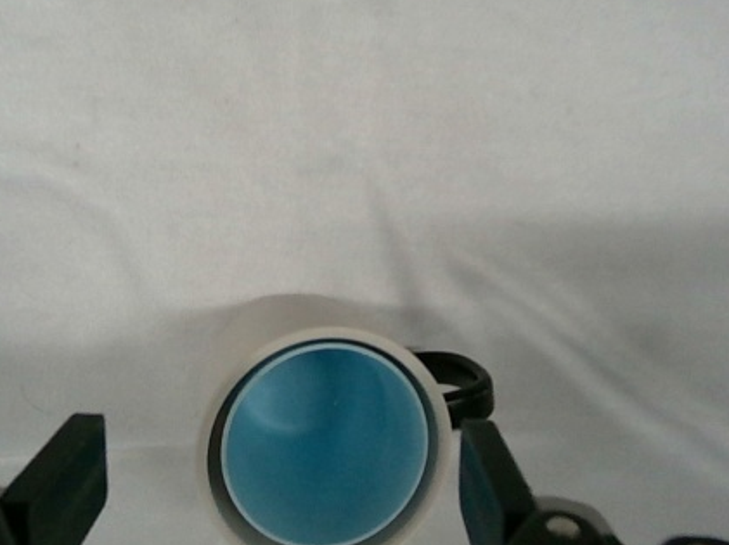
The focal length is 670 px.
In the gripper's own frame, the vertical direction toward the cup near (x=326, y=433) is down.
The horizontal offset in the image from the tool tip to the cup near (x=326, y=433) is 0.010 meters right.
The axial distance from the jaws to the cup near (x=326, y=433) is 0.136 meters.
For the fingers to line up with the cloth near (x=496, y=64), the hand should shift 0.100 meters right.
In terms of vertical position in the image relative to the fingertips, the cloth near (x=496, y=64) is further up.
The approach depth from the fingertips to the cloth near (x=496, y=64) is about 0.200 meters.
